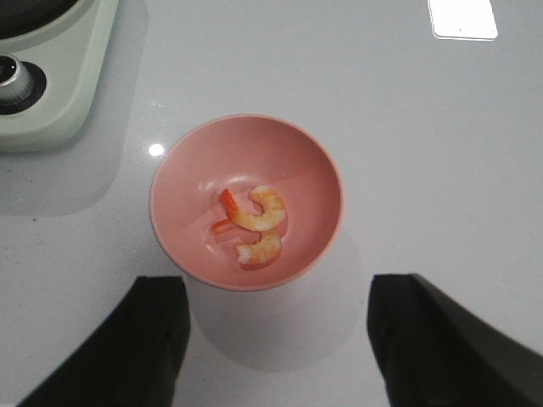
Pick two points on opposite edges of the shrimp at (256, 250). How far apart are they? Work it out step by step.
Actual span ≈ 3.7 cm
Edge pixels: (237, 260), (280, 239)
Span in pixels = √((280 − 237)² + (260 − 239)²) = 48 px
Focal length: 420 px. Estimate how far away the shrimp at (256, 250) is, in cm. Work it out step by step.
Distance from the camera = focal length × actual span ÷ span in pixels = 420 × 3.7 ÷ 48 = 32.4 cm
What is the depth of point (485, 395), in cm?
7.4
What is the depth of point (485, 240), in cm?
34.2
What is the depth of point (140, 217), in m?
0.346
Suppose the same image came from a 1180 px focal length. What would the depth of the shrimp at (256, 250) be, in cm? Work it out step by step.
Distance from the camera = focal length × actual span ÷ span in pixels = 1180 × 3.7 ÷ 48 = 91.0 cm
